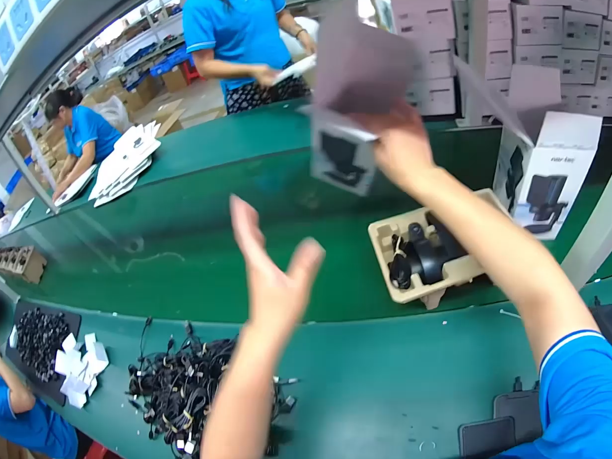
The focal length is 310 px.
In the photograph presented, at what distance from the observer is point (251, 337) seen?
316mm

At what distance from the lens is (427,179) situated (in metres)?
0.329

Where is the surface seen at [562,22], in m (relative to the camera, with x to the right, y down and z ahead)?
(0.609, -0.534, 0.422)

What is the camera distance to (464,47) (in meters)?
0.578

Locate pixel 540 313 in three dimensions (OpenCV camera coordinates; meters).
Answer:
(0.223, 0.087, 0.224)

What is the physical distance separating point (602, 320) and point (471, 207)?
1.123ft

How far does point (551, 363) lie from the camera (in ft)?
0.606

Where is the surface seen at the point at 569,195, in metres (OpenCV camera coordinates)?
(0.433, -0.054, 0.364)

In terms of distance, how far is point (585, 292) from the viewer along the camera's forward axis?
371mm

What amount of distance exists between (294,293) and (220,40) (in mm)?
1063

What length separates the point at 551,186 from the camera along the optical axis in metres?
0.361

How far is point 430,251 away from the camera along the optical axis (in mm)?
447

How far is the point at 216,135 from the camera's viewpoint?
3.954 feet

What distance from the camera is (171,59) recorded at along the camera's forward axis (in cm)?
367.6

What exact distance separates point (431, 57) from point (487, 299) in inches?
23.76
